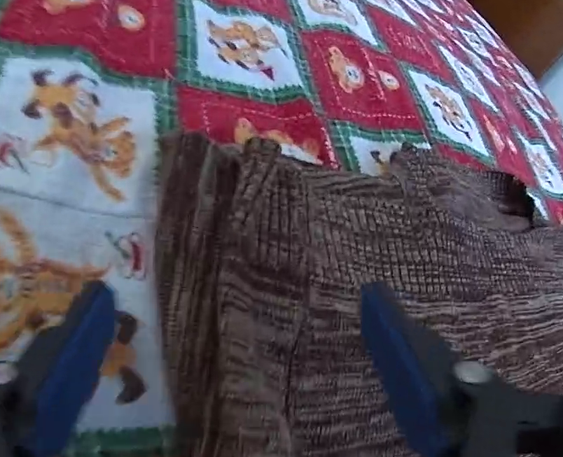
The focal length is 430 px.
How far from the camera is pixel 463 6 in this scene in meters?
0.776

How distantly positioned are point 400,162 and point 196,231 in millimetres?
141

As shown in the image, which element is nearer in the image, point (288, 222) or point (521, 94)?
point (288, 222)

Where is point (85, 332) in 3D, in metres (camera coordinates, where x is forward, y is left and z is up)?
(0.087, 0.043, -0.025)

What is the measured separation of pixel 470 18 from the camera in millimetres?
735

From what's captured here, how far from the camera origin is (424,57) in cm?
37.7

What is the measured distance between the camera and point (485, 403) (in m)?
0.070

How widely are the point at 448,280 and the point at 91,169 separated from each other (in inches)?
6.36

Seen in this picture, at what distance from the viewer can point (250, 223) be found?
0.455 ft

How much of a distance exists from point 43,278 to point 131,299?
28 millimetres

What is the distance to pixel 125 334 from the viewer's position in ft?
0.393

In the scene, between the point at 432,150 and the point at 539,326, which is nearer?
the point at 539,326

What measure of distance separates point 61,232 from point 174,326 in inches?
1.81

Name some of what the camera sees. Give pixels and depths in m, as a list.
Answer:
- brown knitted garment (424,294): 0.178 m

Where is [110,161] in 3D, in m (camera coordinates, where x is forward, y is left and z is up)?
(0.149, 0.063, 0.024)

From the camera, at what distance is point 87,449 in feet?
0.311

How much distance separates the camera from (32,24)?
0.157 m

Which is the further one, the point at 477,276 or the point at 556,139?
the point at 556,139
